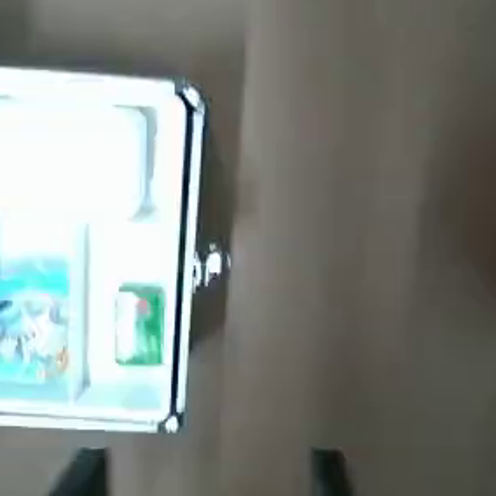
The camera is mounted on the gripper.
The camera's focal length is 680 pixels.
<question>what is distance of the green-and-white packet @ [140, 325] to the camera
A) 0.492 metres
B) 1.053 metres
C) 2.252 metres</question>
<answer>A)</answer>
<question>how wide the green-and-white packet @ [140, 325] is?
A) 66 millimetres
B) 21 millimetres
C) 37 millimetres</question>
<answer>C)</answer>
